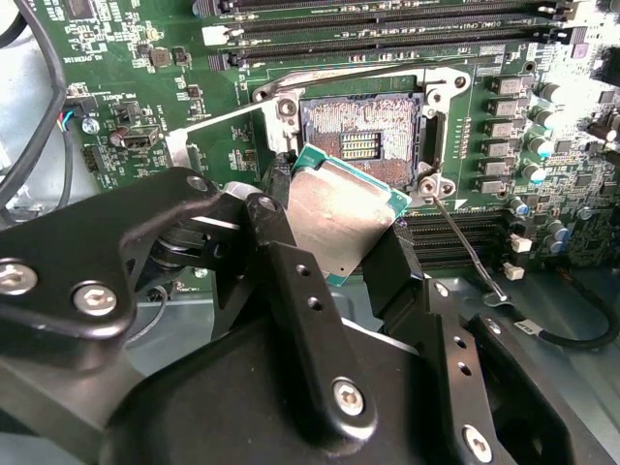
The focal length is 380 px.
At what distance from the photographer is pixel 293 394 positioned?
2.60 inches

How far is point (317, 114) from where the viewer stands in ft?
0.61

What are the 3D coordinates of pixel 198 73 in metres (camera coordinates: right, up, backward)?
(-0.051, 0.073, -0.177)

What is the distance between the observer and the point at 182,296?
24.7cm

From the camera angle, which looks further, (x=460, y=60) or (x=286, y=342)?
(x=460, y=60)

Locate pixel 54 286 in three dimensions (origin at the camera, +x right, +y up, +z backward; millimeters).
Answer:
(-41, -9, -61)

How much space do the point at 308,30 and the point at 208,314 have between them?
16.6 cm

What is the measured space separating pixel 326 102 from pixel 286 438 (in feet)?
0.51

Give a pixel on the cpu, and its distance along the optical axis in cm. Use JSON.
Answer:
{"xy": [333, 204], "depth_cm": 14.2}

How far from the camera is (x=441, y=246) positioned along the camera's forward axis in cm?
23.0

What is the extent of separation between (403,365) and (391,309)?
0.04 meters

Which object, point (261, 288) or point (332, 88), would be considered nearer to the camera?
point (261, 288)

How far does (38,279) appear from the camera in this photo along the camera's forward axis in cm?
6.1

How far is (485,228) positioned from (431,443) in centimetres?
17.6

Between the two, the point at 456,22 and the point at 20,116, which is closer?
the point at 456,22

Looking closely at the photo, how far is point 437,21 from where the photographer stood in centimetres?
16.5

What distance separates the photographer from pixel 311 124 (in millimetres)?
187

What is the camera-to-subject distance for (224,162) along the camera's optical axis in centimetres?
20.1
